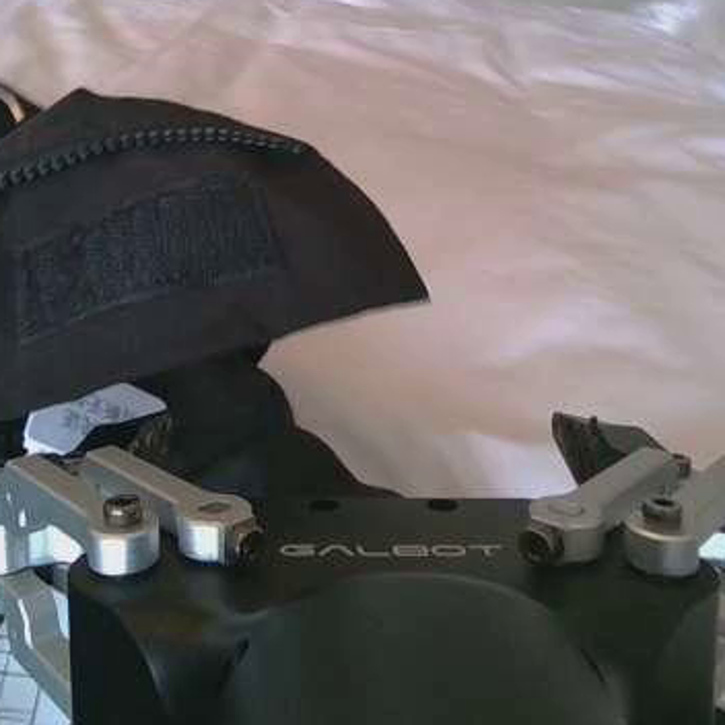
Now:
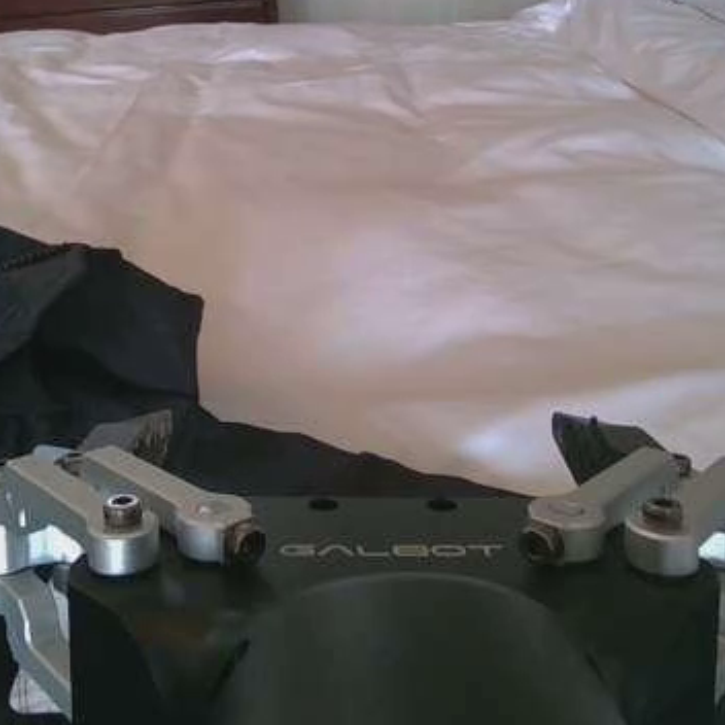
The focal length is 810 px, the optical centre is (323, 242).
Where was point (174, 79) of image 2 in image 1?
[251, 3]
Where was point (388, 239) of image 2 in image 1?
[478, 211]
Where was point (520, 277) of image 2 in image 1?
[643, 286]
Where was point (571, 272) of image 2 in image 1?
[709, 293]
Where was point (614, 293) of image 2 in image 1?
out of view
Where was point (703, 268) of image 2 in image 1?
out of view
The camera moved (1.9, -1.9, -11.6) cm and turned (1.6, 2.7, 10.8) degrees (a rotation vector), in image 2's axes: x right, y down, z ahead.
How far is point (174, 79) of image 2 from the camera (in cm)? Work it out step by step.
In image 1: (251, 3)
Lens distortion: small
Corrected for the turn = (251, 3) rotated by (-1.6, -2.7, -10.8) degrees = (172, 47)
Parallax in y = 47 − 79 = -32 px
Pixels from centre = 47 − 242 = -195 px
Depth = (focal length × move down − pixels from centre × move ahead) ÷ parallax = (810 × (-1.9) − (-195) × (-11.6)) ÷ (-32) = (-1539 − 2262) ÷ (-32) = -3801 ÷ (-32) = 118.8 cm
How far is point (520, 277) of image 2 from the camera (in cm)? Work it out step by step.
In image 1: (643, 286)
Lens distortion: small
Corrected for the turn = (643, 286) rotated by (-1.6, -2.7, -10.8) degrees = (605, 251)
Parallax in x = 605 − 520 = 85 px
Pixels from centre = 605 − 323 = 282 px
Depth = (focal length × move right − pixels from centre × move ahead) ÷ parallax = (810 × 1.9 − 282 × (-11.6)) ÷ 85 = (1539 − (-3271.2)) ÷ 85 = 4810.2 ÷ 85 = 56.6 cm
